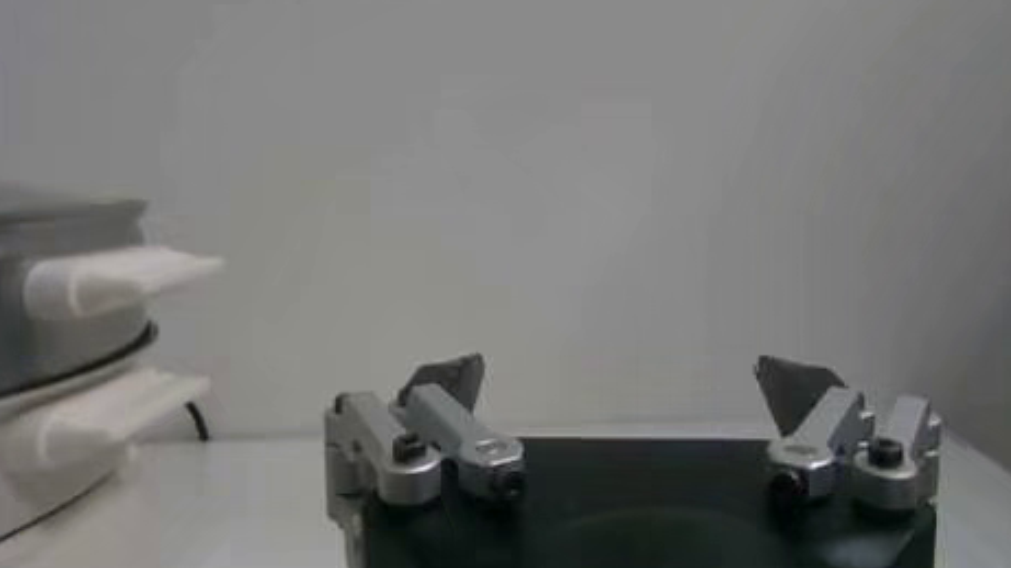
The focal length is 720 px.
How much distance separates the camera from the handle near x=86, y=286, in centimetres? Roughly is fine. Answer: 30 centimetres.
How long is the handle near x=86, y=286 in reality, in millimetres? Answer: 89 millimetres.
